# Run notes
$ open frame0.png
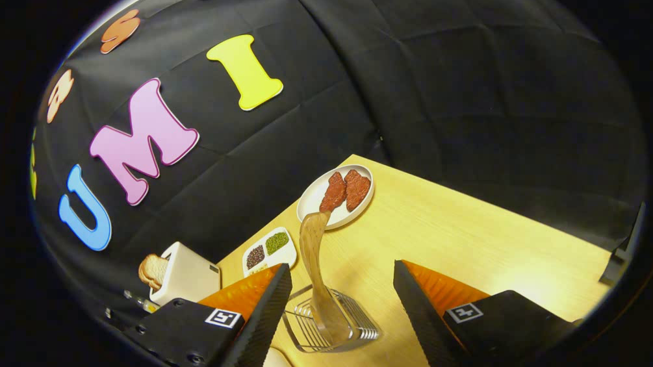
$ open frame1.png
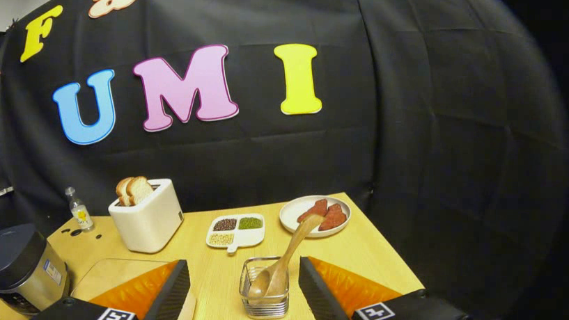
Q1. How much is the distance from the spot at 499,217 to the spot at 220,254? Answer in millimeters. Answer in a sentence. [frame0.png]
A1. They're about 813 millimeters apart.

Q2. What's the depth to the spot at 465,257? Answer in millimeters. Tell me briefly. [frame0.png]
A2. 227 millimeters.

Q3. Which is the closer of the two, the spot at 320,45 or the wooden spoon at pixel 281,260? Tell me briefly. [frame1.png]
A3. The wooden spoon at pixel 281,260, I think.

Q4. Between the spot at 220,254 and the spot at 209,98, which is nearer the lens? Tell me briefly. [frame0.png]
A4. Looks like the spot at 209,98.

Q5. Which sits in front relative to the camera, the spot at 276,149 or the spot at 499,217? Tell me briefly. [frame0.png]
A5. The spot at 499,217, it seems.

